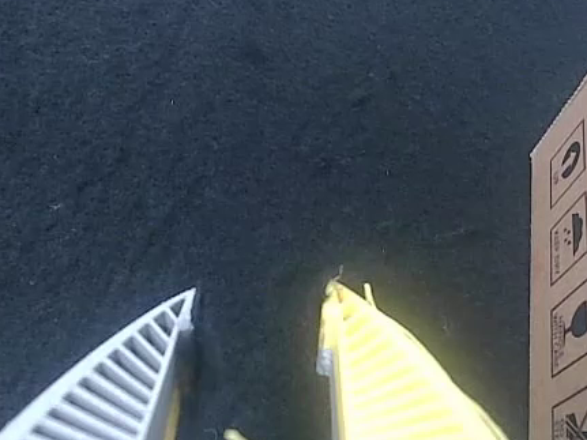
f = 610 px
What's the camera depth reading for pixel (508, 57)? I need it in millimetres. No need to be exact.
=> 256
What's the z-distance of pixel (55, 75) from the camera? I need it in millimetres. No need to be exact.
=> 230
What is the depth value of pixel (312, 78)? I need it in millimetres. No need to be exact.
=> 239
From where this photo was taken, how far away is pixel (379, 70)? I need it in millimetres. No need to be exact.
=> 246
Need depth of pixel (550, 29) from the camera. I need it in millimetres. No need to be exact.
=> 270
Can you measure pixel (55, 75) to pixel (15, 40)? I need it in millimetres. No need to be exact.
=> 27
I need to know if pixel (15, 40) is closer than 140 millimetres to the camera. True or false?
=> false
what depth is pixel (55, 32) at
I need it in millimetres. No need to be exact.
=> 245
